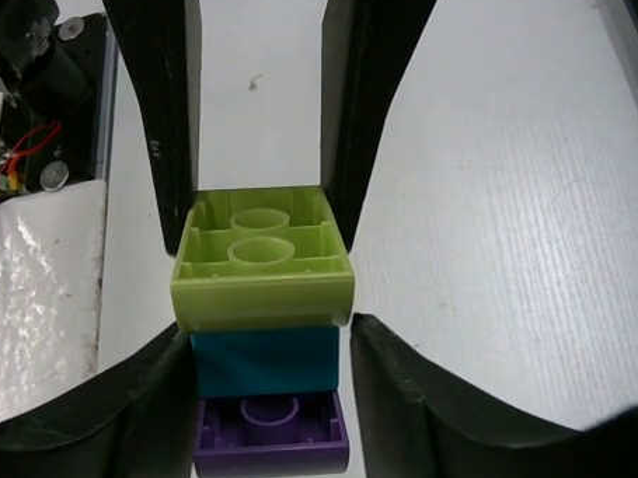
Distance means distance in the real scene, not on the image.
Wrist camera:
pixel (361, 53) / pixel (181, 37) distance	3.5 cm.
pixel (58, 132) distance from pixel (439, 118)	34.5 cm.
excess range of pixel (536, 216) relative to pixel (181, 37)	28.1 cm.
